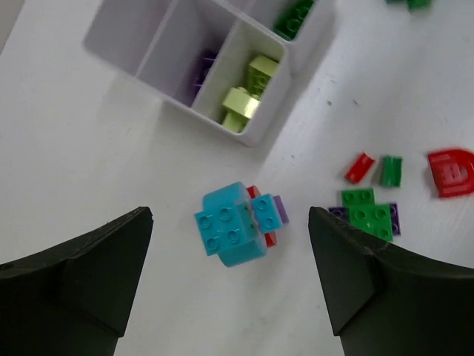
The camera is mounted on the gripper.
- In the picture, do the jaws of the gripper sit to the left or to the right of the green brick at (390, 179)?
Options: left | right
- left
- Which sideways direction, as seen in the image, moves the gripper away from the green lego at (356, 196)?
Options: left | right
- left
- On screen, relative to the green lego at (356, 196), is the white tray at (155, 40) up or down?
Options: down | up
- up
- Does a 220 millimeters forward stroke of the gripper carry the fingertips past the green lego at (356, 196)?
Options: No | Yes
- Yes
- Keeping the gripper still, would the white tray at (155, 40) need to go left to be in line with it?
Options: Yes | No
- No
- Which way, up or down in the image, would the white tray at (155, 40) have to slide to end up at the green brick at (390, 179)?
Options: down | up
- down
